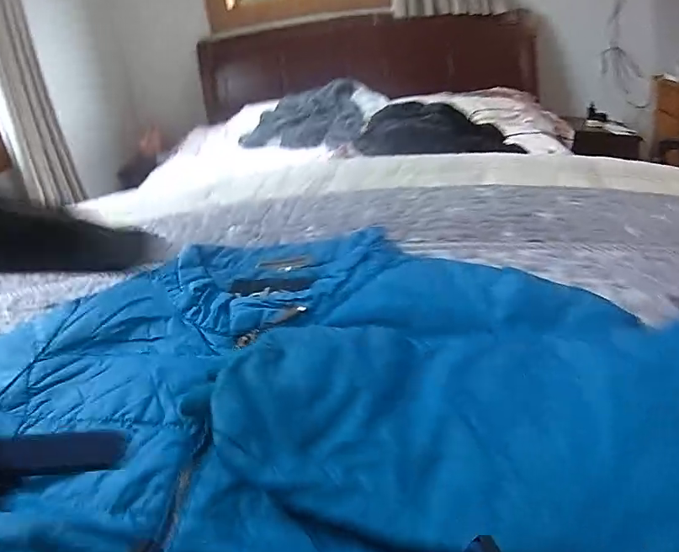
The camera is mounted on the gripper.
**How much distance lies between the blue jacket at column 315, row 442 and the bed at column 609, row 231, point to point?
Options: 67.6 cm | 36.6 cm**
36.6 cm

**Give the depth of point column 662, row 305 relative to the camera.
Options: 9.7 cm | 17.7 cm | 32.2 cm | 5.3 cm**
32.2 cm

**I'd like the distance from the camera to point column 482, row 352.
Options: 22.8 cm | 5.0 cm | 10.6 cm**
22.8 cm

**Point column 112, row 98: how much farther than the blue jacket at column 315, row 442?
Options: 452.9 cm | 248.8 cm | 824.5 cm**
248.8 cm

**Work out how much farther point column 54, row 87 lies from the camera than point column 175, row 473 does.
Options: 308.9 cm | 194.6 cm**
194.6 cm

**Say which is more distant from the camera: point column 114, row 125 or the bed at column 609, row 231.
Options: point column 114, row 125 | the bed at column 609, row 231**
point column 114, row 125

